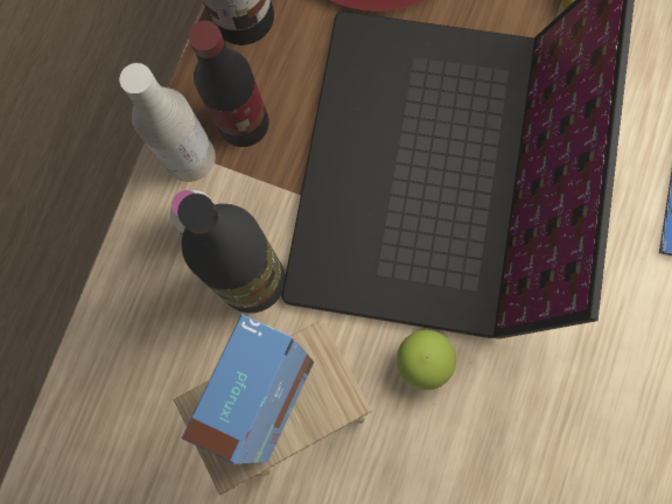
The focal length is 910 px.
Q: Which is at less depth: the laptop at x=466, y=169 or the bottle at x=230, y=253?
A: The bottle.
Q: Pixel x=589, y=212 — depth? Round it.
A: 0.82 m.
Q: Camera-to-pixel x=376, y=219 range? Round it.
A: 1.03 m.
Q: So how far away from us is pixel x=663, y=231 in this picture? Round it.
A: 1.02 m.
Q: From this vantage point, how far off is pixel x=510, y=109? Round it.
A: 1.04 m.
